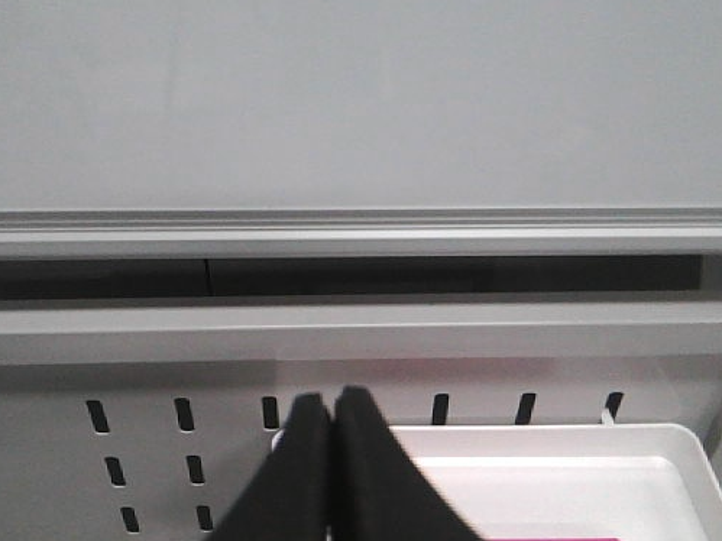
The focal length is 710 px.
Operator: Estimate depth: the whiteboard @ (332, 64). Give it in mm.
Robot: 252
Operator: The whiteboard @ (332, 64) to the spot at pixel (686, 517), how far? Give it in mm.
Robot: 267
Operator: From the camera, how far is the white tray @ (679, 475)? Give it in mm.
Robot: 362
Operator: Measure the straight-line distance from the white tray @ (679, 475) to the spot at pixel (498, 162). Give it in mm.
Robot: 192
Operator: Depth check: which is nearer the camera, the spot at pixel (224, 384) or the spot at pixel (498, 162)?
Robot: spot at pixel (498, 162)
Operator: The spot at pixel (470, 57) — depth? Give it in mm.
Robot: 256
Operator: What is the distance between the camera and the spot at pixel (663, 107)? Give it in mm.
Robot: 277
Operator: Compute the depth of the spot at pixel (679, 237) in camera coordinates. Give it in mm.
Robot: 302
